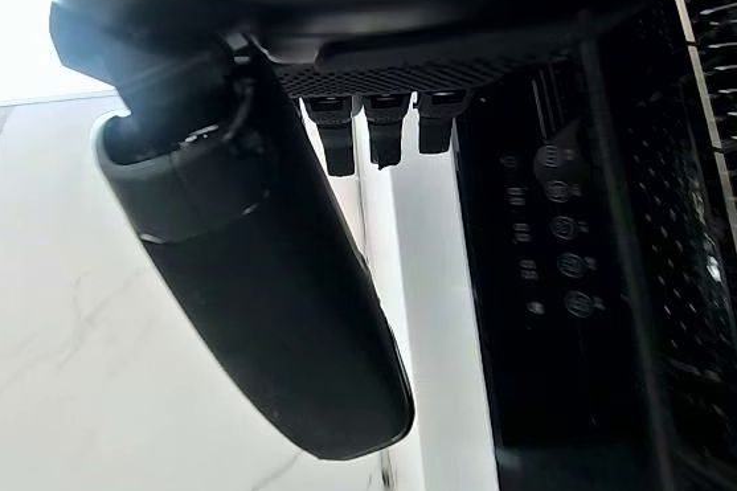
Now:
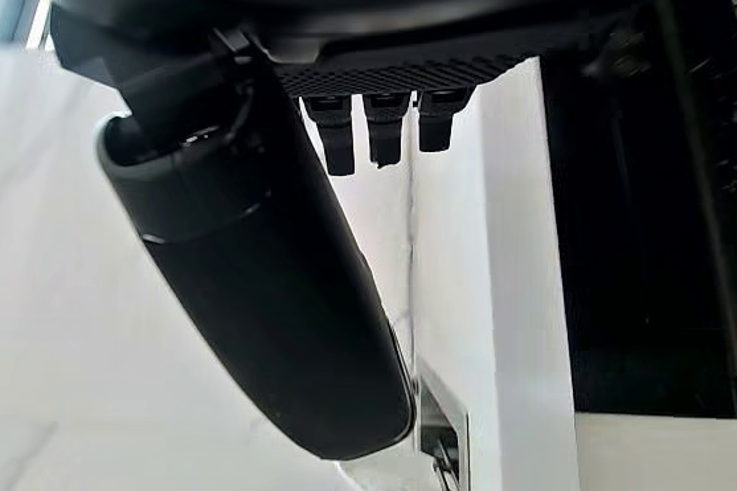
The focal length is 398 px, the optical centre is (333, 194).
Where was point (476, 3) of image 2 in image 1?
on the gripper
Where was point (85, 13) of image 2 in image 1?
on the gripper
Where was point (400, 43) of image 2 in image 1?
on the gripper
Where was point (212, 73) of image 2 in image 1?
on the gripper
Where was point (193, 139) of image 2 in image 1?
on the gripper
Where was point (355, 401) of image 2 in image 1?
on the gripper
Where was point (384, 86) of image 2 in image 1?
on the gripper
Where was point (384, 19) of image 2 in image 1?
on the gripper
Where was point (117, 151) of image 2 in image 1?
on the gripper
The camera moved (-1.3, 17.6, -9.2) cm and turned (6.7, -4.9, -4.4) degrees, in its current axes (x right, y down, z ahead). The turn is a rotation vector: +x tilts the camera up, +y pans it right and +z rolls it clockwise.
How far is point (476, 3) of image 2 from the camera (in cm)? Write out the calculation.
In image 1: it moves with the camera, so can't triangulate
Estimated depth ≈ 5.1 cm
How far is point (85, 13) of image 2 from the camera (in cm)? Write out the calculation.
In image 1: it moves with the camera, so can't triangulate
Estimated depth ≈ 5.1 cm
